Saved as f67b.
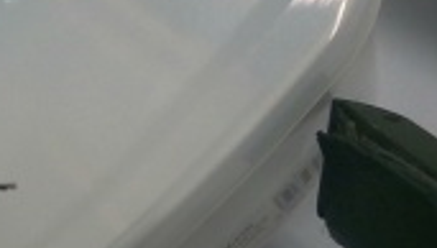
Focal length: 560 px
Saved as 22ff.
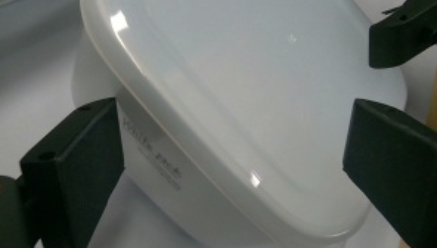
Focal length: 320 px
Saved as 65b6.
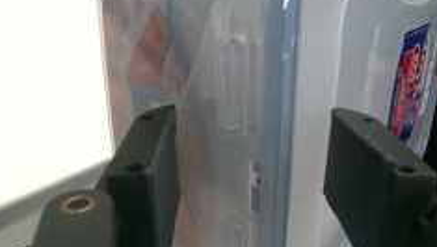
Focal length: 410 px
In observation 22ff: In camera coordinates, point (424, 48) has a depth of 13.3 cm.
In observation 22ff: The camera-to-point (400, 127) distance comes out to 8.1 cm.
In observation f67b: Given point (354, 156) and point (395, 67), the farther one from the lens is point (395, 67).
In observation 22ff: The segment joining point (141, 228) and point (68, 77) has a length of 8.0 cm.
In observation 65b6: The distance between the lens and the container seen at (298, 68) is 11.1 cm.
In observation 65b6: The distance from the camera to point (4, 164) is 16.4 cm.
